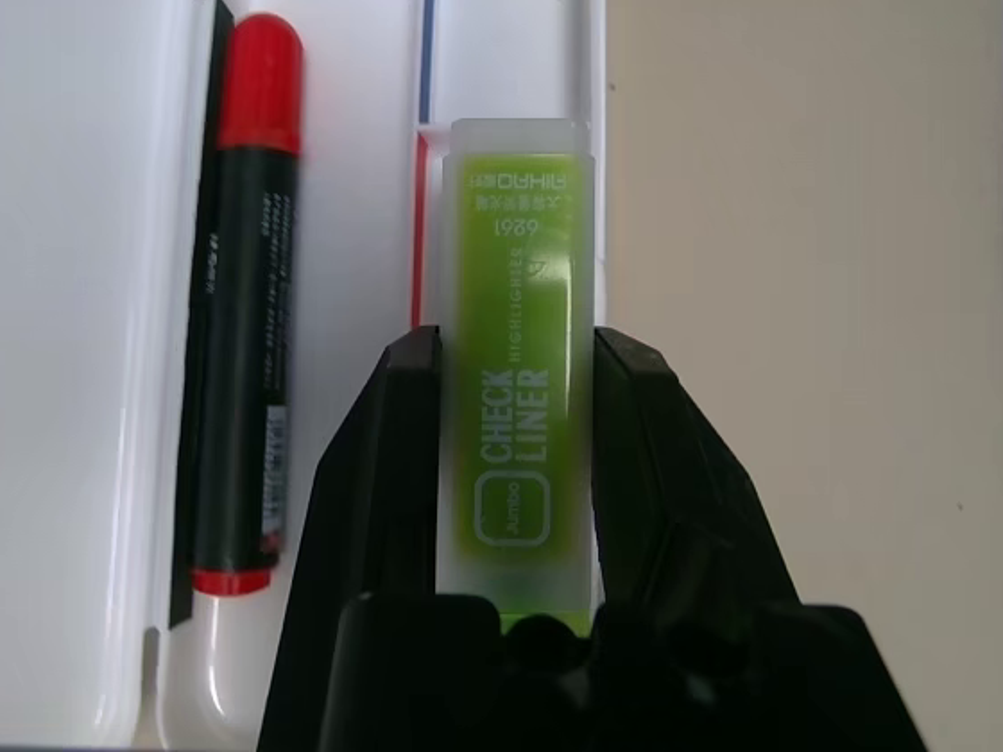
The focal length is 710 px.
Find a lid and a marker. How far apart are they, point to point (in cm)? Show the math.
Lid: at (43, 8), depth ≈ 13.5 cm
Marker: at (239, 541), depth ≈ 14.2 cm
Difference in the image plane ≈ 11.1 cm
Depth difference = 14.2 − 13.5 = 0.7 cm
Total distance = √(difference in the image plane² + depth difference²) = √(11.1² + 0.7²) = 11.1 cm
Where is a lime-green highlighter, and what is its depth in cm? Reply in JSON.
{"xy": [518, 290], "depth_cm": 11.0}
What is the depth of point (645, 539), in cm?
8.4
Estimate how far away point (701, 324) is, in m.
0.152
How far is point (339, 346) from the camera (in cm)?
15.6
